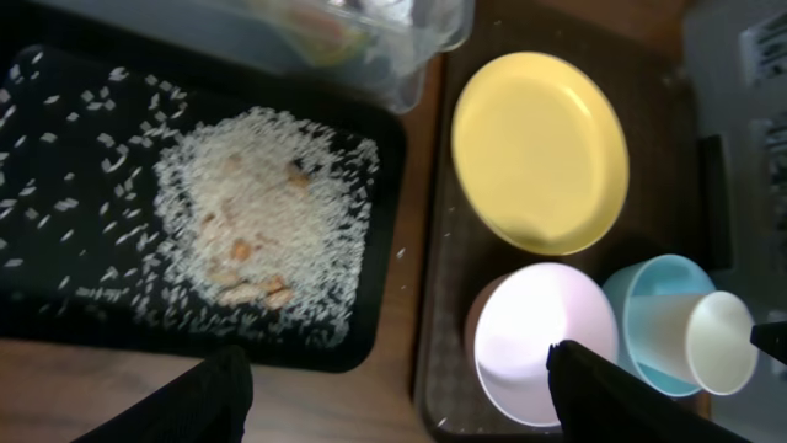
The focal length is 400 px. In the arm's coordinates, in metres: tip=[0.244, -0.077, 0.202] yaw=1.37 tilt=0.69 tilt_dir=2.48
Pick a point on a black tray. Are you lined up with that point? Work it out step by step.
Black tray: at (37, 319)
Going straight down, the gripper lands at: (296, 309)
Gap right in the picture ~ -0.152 m
Gap up in the picture ~ -0.005 m
Picture right, in the arm's axes = (cos(yaw), sin(yaw)) = (cos(1.37), sin(1.37)) = (0.199, 0.980)
Picture up, in the arm's axes = (-sin(yaw), cos(yaw)) = (-0.980, 0.199)
Move = gap right * picture right + gap up * picture up = -0.152 * (0.199, 0.980) + (-0.005) * (-0.980, 0.199) = (-0.025, -0.150) m
Target = tip + move = (0.244, -0.077) + (-0.025, -0.150) = (0.219, -0.227) m
Length of the move = sqrt((-0.025)**2 + (-0.150)**2) = 0.152 m
Lined up (within 0.02 m)? 0.152 >= 0.02, so no
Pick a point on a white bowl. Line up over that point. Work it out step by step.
White bowl: at (542, 307)
Going straight down, the gripper lands at: (296, 309)
Gap right in the picture ~ 0.205 m
Gap up in the picture ~ 0.000 m
Picture right, in the arm's axes = (cos(yaw), sin(yaw)) = (cos(1.37), sin(1.37)) = (0.199, 0.980)
Picture up, in the arm's axes = (-sin(yaw), cos(yaw)) = (-0.980, 0.199)
Move = gap right * picture right + gap up * picture up = 0.205 * (0.199, 0.980) + 0.000 * (-0.980, 0.199) = (0.041, 0.201) m
Target = tip + move = (0.244, -0.077) + (0.041, 0.201) = (0.285, 0.124) m
Length of the move = sqrt(0.041**2 + 0.201**2) = 0.205 m
Lined up before the move (within 0.02 m)? 0.205 >= 0.02, so no
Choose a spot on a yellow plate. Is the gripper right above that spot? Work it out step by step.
Yellow plate: at (536, 137)
Going straight down, the gripper lands at: (296, 309)
Gap right in the picture ~ 0.212 m
Gap up in the picture ~ 0.155 m
Picture right, in the arm's axes = (cos(yaw), sin(yaw)) = (cos(1.37), sin(1.37)) = (0.199, 0.980)
Picture up, in the arm's axes = (-sin(yaw), cos(yaw)) = (-0.980, 0.199)
Move = gap right * picture right + gap up * picture up = 0.212 * (0.199, 0.980) + 0.155 * (-0.980, 0.199) = (-0.110, 0.239) m
Target = tip + move = (0.244, -0.077) + (-0.110, 0.239) = (0.134, 0.162) m
Length of the move = sqrt((-0.110)**2 + 0.239**2) = 0.263 m
Lined up (within 0.02 m)? 0.263 >= 0.02, so no
